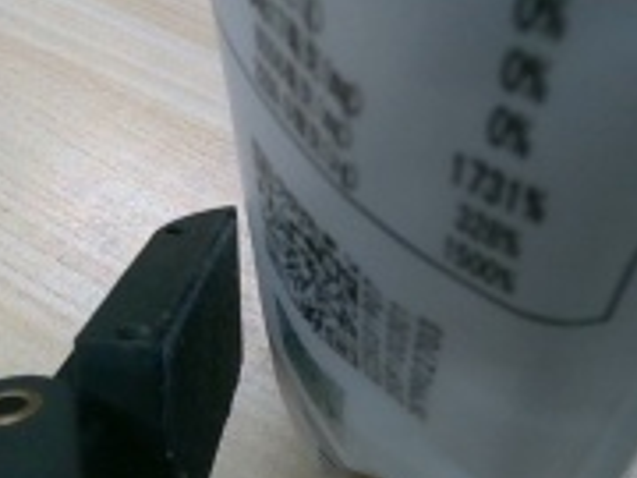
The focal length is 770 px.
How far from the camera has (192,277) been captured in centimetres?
8.1

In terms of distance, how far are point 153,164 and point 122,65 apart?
3.2 cm

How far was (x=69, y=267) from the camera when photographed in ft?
0.49

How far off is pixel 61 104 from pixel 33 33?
26mm

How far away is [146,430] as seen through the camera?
0.234ft

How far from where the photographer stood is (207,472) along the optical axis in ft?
0.27

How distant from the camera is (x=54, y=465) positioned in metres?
0.06

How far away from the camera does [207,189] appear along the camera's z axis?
6.35 inches

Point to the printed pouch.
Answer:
(539, 58)

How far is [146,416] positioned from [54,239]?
0.09 meters

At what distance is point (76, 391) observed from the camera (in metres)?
0.07

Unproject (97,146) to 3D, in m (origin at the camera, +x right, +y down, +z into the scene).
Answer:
(-0.047, -0.020, 0.168)

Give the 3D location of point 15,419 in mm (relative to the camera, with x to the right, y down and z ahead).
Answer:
(-24, 15, 64)

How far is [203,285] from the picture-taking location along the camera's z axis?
8.1cm
